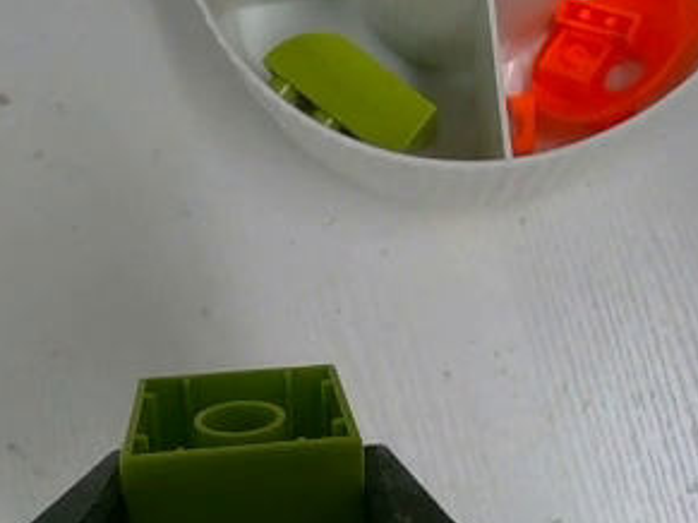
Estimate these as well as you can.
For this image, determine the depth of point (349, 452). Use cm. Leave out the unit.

12.3

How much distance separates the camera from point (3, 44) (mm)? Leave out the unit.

341

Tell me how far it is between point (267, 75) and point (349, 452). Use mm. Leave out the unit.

205

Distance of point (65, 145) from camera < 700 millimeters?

Yes.

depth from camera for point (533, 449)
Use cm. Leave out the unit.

31.4

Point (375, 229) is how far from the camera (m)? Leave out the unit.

0.325

